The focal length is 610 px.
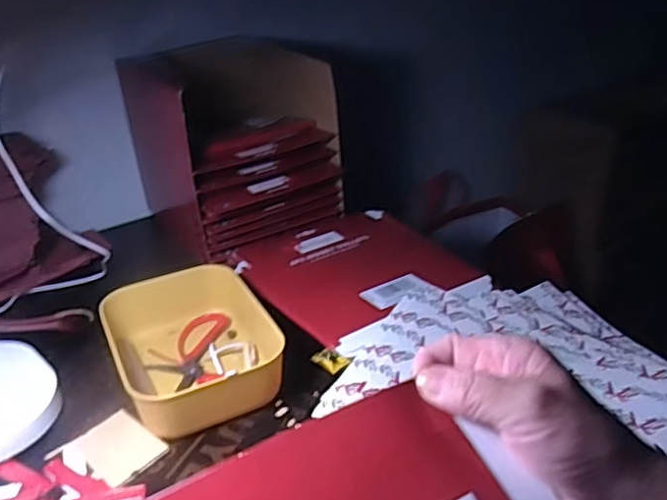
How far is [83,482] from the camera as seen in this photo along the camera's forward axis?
18.99 inches

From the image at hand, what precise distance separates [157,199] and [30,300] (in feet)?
0.775

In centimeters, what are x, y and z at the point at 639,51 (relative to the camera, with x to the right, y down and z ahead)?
(54.5, -35.3, 108.0)

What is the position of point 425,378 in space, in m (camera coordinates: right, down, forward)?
(0.048, 0.067, 0.316)

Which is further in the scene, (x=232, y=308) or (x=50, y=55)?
(x=50, y=55)

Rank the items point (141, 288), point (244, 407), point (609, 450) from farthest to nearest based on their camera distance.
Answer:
point (141, 288) > point (244, 407) > point (609, 450)

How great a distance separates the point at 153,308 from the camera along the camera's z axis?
0.655m

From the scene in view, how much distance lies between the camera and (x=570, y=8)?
108.8 cm

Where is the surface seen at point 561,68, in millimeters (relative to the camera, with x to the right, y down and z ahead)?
(440, -351, 1171)

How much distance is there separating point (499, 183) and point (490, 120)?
0.142m

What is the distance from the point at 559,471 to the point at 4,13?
819 millimetres

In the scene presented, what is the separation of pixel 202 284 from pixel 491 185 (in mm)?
867

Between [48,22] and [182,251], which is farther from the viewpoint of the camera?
[182,251]

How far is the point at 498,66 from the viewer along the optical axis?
123.4cm

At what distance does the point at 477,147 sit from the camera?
1328 millimetres

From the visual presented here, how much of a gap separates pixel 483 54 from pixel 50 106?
823mm

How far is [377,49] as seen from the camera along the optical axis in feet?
3.841

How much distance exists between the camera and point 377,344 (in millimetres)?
529

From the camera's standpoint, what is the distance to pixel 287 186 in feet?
2.550

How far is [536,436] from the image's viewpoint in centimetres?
27.9

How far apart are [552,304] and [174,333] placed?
1.280ft

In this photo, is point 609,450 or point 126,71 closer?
point 609,450

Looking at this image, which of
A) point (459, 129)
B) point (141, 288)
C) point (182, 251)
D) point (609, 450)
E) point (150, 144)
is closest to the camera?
point (609, 450)
